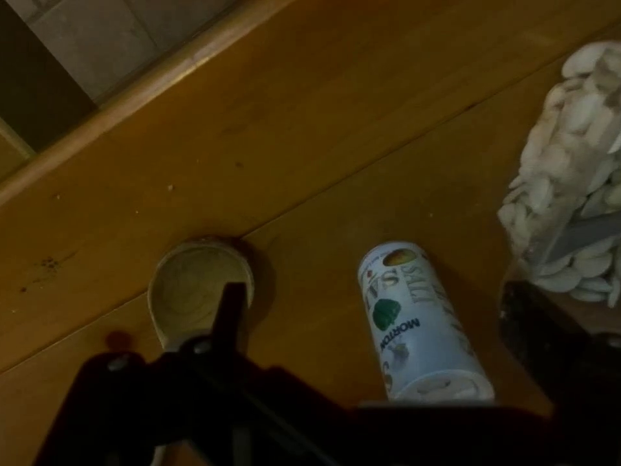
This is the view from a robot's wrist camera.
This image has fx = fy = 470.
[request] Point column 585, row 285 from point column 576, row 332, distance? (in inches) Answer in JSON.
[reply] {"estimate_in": 4.3}
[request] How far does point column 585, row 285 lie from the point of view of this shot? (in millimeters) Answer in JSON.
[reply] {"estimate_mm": 225}
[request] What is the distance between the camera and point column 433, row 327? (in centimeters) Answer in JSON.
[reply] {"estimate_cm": 20.5}
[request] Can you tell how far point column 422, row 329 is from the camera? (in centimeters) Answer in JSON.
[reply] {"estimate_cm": 20.5}
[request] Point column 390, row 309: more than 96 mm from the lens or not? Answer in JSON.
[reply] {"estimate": true}
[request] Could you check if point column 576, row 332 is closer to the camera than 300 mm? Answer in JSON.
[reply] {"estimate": true}
